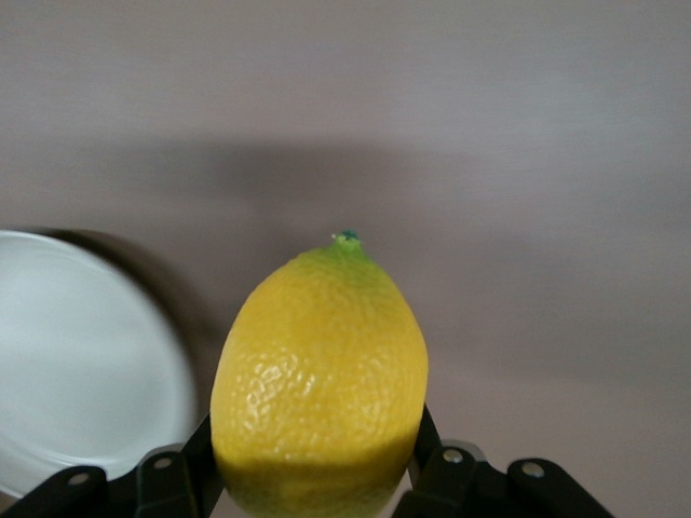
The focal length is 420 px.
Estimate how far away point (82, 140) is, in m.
0.250
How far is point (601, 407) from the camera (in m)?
0.259
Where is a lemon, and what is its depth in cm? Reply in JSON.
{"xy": [320, 383], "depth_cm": 10.6}
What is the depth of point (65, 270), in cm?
26.4
